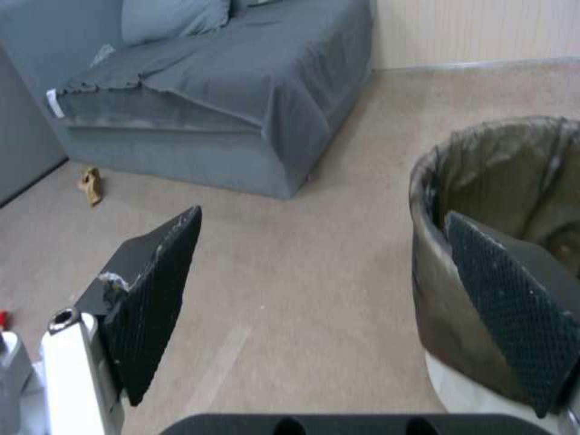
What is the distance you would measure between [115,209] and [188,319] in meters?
0.64

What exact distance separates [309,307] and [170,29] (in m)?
1.13

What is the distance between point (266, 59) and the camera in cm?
72.9

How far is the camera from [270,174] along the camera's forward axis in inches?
33.25

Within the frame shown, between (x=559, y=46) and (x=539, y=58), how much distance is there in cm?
5.0

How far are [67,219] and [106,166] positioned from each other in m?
0.30

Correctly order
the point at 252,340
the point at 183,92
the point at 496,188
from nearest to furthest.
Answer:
the point at 496,188, the point at 252,340, the point at 183,92

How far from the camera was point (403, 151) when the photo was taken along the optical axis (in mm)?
885

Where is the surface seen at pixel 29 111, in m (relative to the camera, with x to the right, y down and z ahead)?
(-1.282, -0.414, 1.451)

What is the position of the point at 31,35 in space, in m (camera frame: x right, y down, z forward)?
(-1.135, -0.620, 1.295)

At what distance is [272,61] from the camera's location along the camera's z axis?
27.67 inches

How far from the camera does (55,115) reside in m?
1.27

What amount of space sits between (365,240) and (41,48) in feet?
5.14

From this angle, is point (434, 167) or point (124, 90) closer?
point (434, 167)

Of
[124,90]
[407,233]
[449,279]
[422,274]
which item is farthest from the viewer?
[124,90]

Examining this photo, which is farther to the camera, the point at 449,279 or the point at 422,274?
the point at 422,274

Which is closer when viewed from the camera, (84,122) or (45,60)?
(84,122)

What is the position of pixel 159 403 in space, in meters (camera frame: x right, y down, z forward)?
(-0.246, 0.254, 0.557)

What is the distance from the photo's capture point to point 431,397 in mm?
455

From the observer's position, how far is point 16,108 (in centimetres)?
140.7

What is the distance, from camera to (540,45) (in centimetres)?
102.6

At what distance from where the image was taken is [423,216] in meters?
0.32

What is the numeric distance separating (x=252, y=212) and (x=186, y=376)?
39.5 cm
